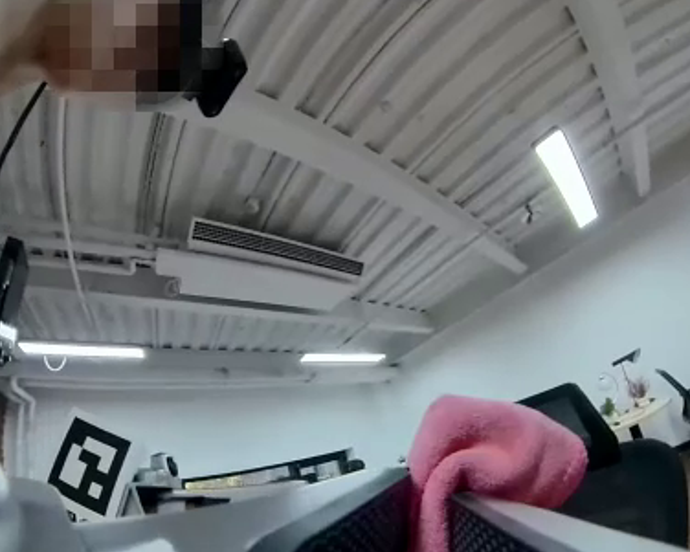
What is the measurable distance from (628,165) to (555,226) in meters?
1.09

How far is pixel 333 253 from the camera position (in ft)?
7.81

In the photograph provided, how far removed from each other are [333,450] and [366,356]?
189.3cm

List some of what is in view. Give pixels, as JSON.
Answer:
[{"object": "pink cloth", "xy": [430, 549]}]

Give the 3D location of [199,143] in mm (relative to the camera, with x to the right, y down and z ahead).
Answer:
(-946, -847, 1751)

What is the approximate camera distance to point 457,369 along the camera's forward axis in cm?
356.5

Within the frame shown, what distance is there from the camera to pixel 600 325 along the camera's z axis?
6.849 feet

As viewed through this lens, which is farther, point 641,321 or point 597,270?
point 597,270

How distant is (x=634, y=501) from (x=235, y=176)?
240.7 cm

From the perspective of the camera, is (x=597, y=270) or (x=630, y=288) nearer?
(x=630, y=288)

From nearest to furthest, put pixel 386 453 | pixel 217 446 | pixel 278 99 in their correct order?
pixel 278 99, pixel 217 446, pixel 386 453

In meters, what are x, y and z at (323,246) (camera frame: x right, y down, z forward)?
(-0.197, -0.273, 2.686)

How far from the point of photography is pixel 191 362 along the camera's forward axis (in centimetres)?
353.7

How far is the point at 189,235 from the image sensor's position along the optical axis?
187.7cm

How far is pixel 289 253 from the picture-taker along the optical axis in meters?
2.19

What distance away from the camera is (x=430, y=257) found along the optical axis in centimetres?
305.5

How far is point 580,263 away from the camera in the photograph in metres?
2.42

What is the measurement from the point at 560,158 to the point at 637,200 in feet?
6.18
